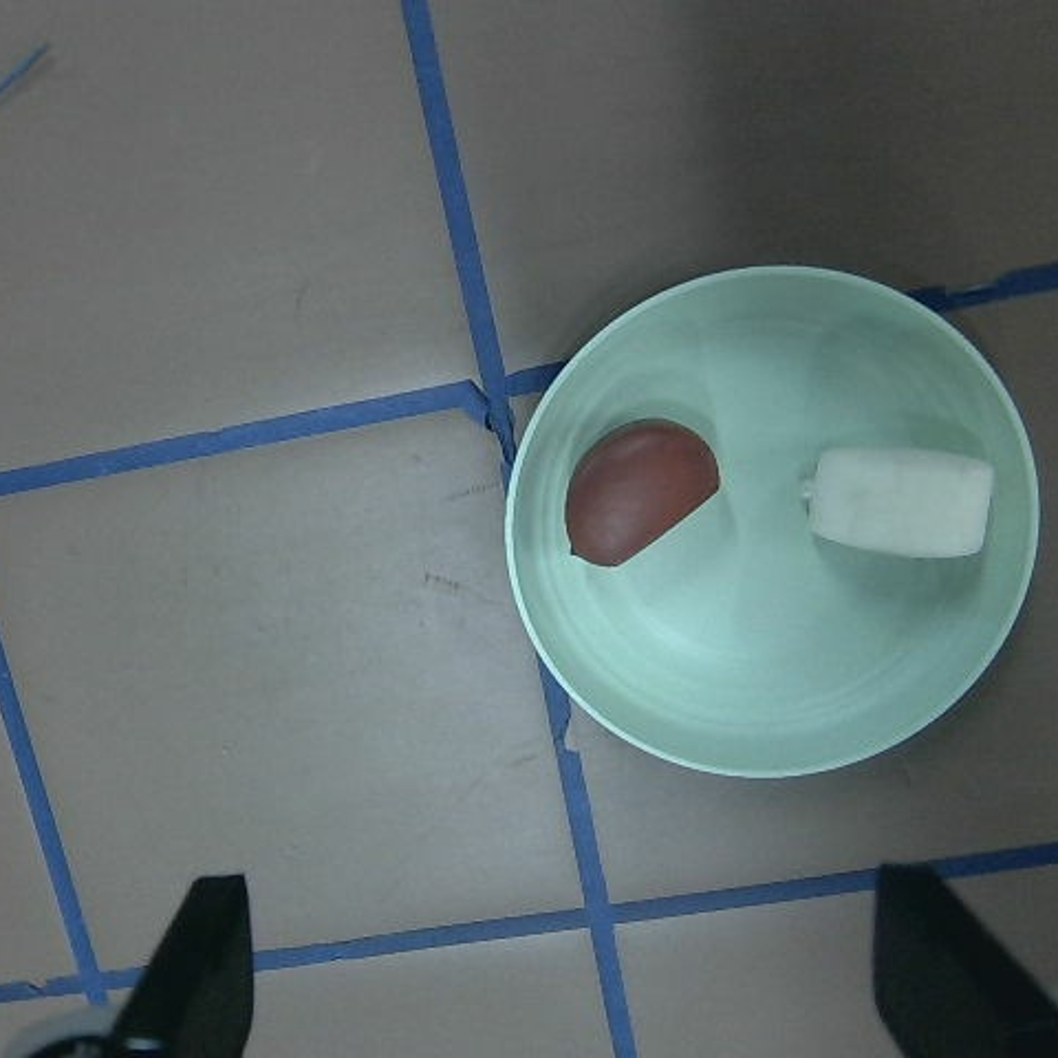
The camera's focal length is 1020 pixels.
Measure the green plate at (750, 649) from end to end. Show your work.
True span: about 19.7 cm
Endpoints: (508, 521), (1037, 521)
Apparent span = 1037 - 508 = 529 px
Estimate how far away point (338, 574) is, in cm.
43.6
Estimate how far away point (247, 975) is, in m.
0.146
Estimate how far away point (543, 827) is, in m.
0.451
